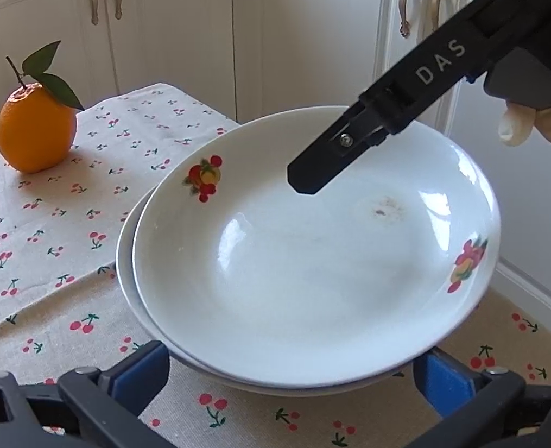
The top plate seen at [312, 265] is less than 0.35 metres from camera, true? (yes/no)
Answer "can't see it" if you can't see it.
Yes.
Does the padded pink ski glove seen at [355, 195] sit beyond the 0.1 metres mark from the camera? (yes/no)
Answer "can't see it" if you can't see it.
can't see it
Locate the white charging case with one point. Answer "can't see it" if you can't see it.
can't see it
